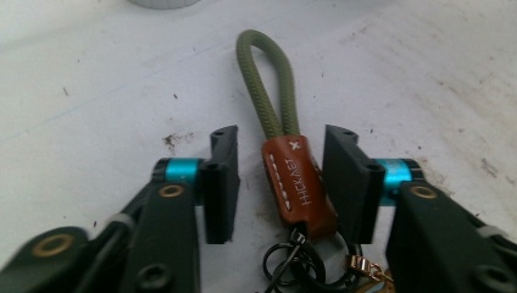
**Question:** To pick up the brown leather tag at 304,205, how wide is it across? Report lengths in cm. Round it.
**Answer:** That'd be about 2 cm.

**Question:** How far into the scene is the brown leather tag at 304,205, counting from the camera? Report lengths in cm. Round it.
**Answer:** Maybe 9 cm.

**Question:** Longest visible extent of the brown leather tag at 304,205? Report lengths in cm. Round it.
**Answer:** Roughly 4 cm at its longest.

